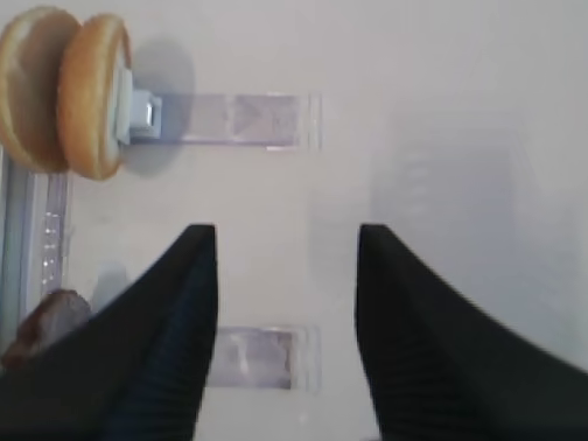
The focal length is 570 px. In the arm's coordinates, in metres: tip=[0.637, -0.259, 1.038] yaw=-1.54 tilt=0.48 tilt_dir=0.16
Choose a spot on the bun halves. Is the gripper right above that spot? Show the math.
Bun halves: pixel (63, 93)
Going straight down, the gripper lands at: (307, 221)
Error right in the picture ≈ -0.122 m
Error up in the picture ≈ 0.066 m
Picture right, in the arm's axes = (cos(yaw), sin(yaw)) = (cos(-1.54), sin(-1.54)) = (0.031, -1.000)
Picture up, in the arm's axes = (-sin(yaw), cos(yaw)) = (1.000, 0.031)
Move = error right × picture right + error up × picture up = -0.122 × (0.031, -1.000) + 0.066 × (1.000, 0.031) = (0.062, 0.124) m
Target = tip + move = (0.637, -0.259) + (0.062, 0.124) = (0.699, -0.135) m
Distance to move = √(0.062² + 0.124²) = 0.139 m
Lined up (within 0.02 m)? 0.139 ≥ 0.02, so no
